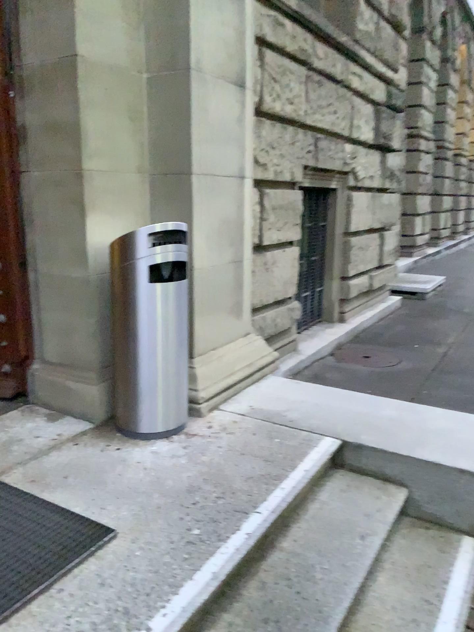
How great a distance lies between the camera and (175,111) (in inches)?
109

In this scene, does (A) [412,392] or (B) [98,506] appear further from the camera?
(A) [412,392]

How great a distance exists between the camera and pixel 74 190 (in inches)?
102

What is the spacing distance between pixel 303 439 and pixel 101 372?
3.56ft

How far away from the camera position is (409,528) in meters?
2.41

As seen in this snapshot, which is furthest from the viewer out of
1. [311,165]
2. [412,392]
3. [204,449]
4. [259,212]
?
[311,165]

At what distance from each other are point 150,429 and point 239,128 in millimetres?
1795

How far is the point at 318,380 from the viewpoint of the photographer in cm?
459

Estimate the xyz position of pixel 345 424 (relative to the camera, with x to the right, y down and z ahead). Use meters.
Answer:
(0.58, 0.61, 2.75)

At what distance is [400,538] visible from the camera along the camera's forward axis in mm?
2330

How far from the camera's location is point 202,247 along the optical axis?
2.88 metres

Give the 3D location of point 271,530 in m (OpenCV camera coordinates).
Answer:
(0.14, 0.89, 2.11)

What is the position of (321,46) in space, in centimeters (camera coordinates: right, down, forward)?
(79, -245, 490)

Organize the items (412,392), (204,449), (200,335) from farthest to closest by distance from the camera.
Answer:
(412,392) → (200,335) → (204,449)

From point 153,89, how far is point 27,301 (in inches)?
53.2

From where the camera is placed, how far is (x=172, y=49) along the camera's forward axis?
273 centimetres

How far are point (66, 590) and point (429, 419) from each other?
1971mm

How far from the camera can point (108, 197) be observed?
2672mm

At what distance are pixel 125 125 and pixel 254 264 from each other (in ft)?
5.53

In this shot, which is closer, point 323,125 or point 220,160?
point 220,160

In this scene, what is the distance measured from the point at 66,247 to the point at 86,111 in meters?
0.67

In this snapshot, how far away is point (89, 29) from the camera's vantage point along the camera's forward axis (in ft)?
8.02

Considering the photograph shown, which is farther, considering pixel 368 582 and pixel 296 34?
pixel 296 34
